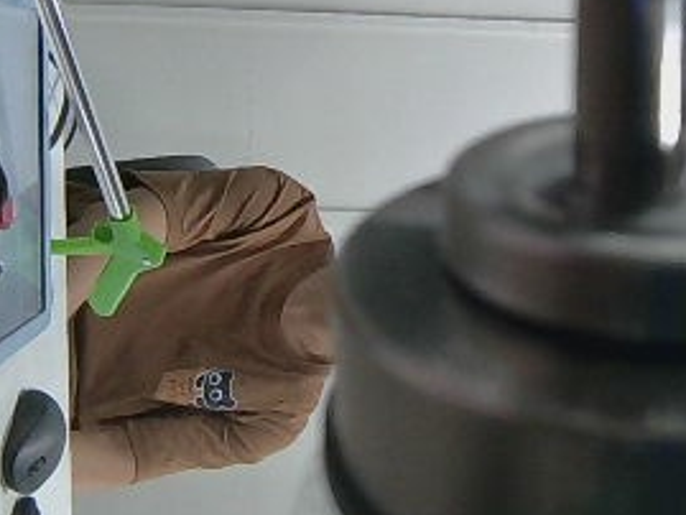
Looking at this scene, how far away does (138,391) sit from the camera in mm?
1772

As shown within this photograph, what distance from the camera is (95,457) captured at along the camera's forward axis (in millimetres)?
1724

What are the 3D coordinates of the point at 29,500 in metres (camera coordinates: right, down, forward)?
(-0.286, 0.223, 1.154)

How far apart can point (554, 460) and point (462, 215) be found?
4.8 cm

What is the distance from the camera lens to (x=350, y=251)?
0.241 metres

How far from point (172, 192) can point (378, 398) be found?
1.526 meters

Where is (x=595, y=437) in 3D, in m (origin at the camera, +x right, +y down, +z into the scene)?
(0.040, 0.029, 0.186)

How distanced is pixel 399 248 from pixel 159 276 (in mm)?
1531

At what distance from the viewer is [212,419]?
1809mm

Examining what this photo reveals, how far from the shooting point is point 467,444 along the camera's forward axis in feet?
0.648

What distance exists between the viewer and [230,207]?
1738 millimetres

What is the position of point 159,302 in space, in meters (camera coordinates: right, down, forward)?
(-0.261, 0.062, 1.753)

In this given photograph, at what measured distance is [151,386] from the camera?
177.1 cm

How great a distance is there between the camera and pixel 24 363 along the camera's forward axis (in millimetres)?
1168

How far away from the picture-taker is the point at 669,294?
189 millimetres
